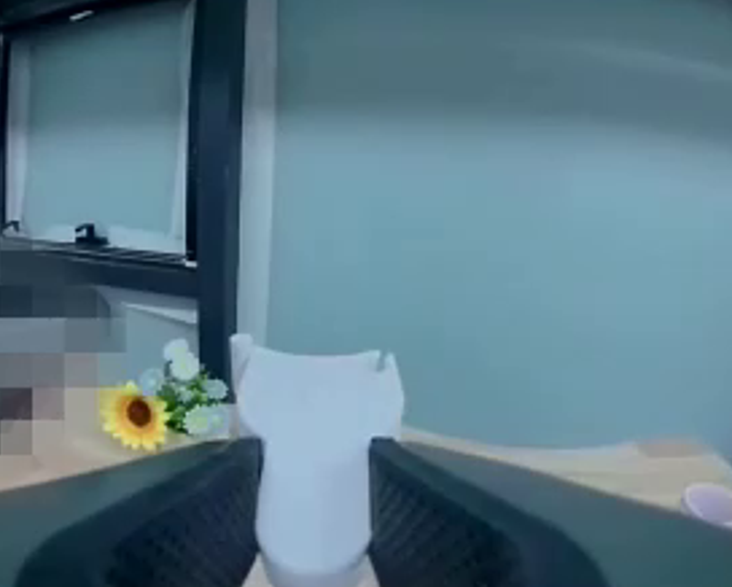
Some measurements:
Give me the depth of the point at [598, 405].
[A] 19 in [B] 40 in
[B] 40 in
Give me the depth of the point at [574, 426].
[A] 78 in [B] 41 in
[B] 41 in
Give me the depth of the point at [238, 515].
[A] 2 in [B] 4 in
[B] 4 in
